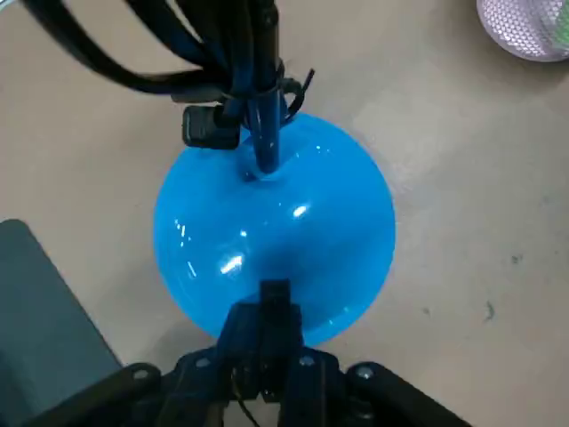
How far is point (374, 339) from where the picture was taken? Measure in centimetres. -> Around 19.9 cm.
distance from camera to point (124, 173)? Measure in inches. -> Somewhere near 8.3 in.
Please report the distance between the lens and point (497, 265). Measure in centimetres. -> Close to 20.1 cm.
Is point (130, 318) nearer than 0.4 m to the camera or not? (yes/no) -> yes
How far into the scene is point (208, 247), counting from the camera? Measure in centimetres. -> I'd estimate 19.4 cm.
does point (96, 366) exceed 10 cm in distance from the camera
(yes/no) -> yes
